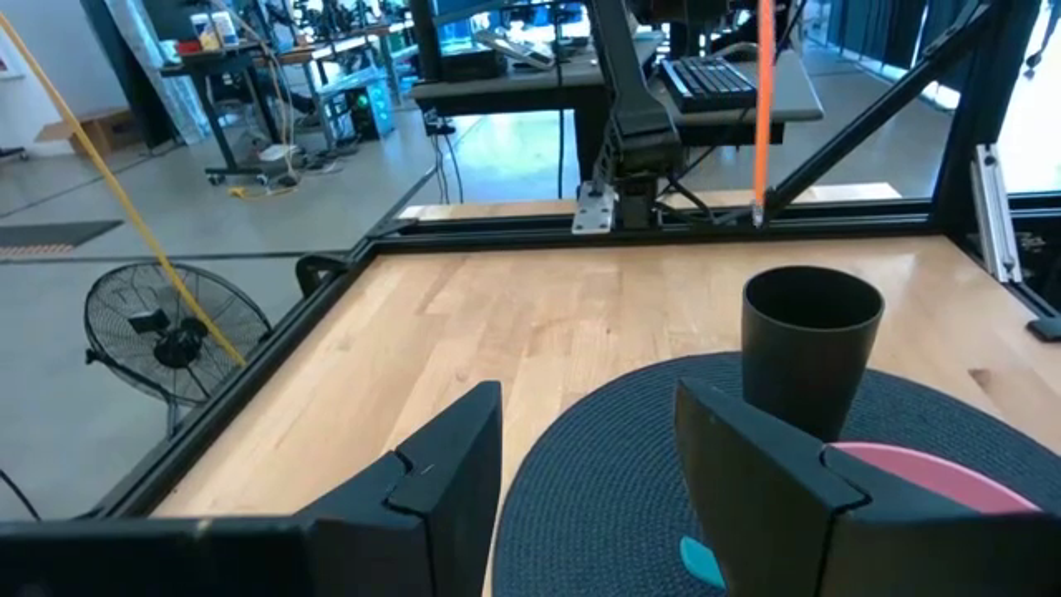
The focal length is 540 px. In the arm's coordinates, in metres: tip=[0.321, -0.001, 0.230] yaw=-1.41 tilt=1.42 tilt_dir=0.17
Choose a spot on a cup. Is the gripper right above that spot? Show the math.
Cup: pixel (809, 339)
Spot straight below the gripper: below the picture
Gap right in the picture ≈ 0.131 m
Gap up in the picture ≈ 0.161 m
Picture right, in the arm's axes = (cos(yaw), sin(yaw)) = (cos(-1.41), sin(-1.41)) = (0.160, -0.987)
Picture up, in the arm's axes = (-sin(yaw), cos(yaw)) = (0.987, 0.160)
Move = gap right × picture right + gap up × picture up = 0.131 × (0.160, -0.987) + 0.161 × (0.987, 0.160) = (0.180, -0.104) m
Goal = tip + move = (0.321, -0.001) + (0.180, -0.104) = (0.501, -0.105) m
Distance to move = √(0.180² + (-0.104)²) = 0.208 m
Lined up (within 0.02 m)? 0.208 ≥ 0.02, so no
